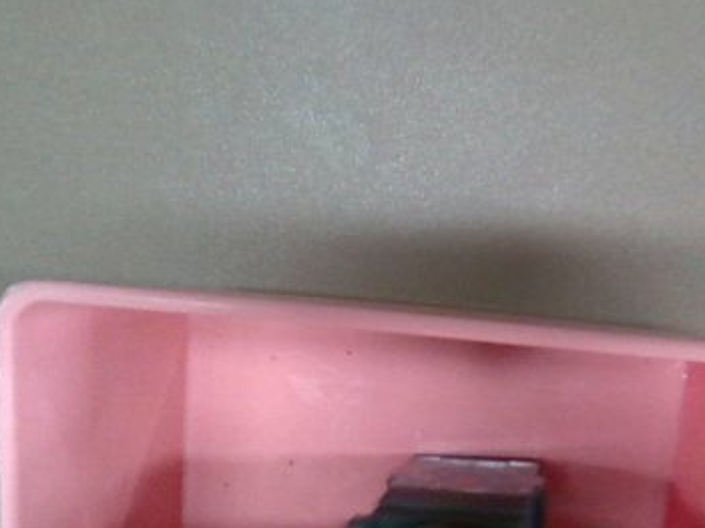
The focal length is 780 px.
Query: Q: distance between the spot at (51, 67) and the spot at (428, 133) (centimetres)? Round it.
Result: 9 cm.
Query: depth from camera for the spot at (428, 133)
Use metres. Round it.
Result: 0.20 m.
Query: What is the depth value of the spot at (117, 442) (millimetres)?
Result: 169 mm.
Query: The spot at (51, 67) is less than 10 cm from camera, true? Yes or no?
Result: No.
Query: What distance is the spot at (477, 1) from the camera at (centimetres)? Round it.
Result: 19 cm.
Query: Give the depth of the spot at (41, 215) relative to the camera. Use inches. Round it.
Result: 8 in.
